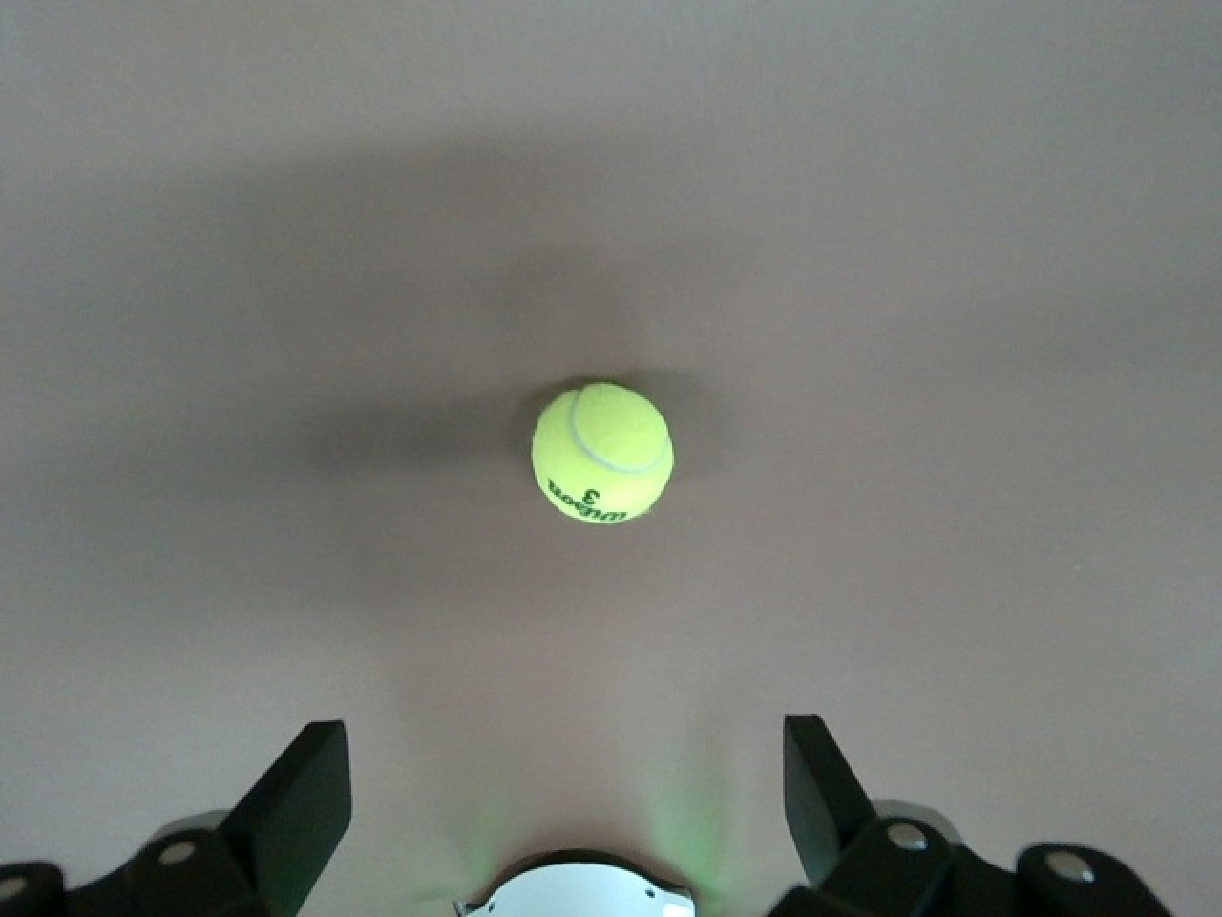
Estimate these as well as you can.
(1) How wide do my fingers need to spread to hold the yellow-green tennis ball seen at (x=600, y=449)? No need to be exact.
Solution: Approx. 6 cm.
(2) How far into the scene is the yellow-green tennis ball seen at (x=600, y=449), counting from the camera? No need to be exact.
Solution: Approx. 32 cm.
